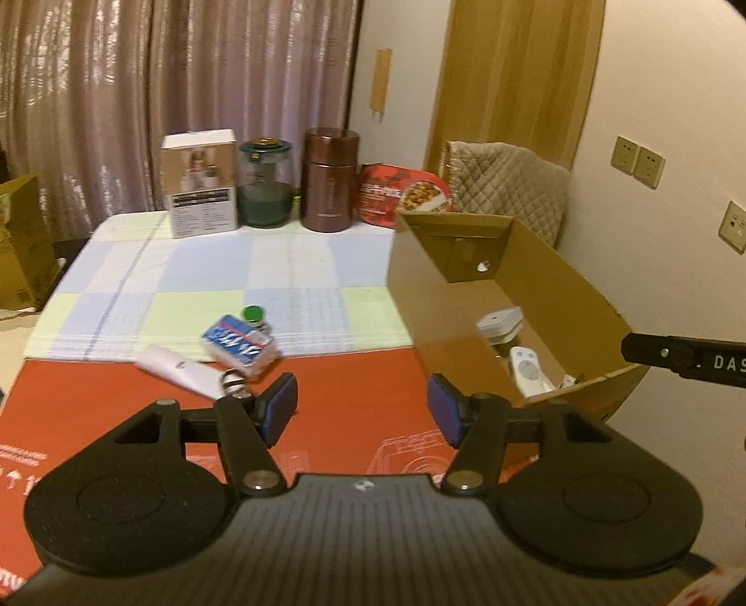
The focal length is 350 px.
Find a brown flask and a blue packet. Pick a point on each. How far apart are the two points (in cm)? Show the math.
Brown flask: pixel (329, 179), depth ≈ 62.4 cm
Blue packet: pixel (243, 347), depth ≈ 37.9 cm
Offset across the image ≈ 28.6 cm
Depth offset = 62.4 - 37.9 = 24.5 cm
Distance = √(offset across the image² + depth offset²) = √(28.6² + 24.5²) = 37.7 cm
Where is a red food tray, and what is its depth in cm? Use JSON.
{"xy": [403, 191], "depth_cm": 69.0}
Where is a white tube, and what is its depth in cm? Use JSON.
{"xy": [179, 375], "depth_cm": 35.3}
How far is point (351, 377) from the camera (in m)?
0.41
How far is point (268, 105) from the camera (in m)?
1.29
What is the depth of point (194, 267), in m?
0.54
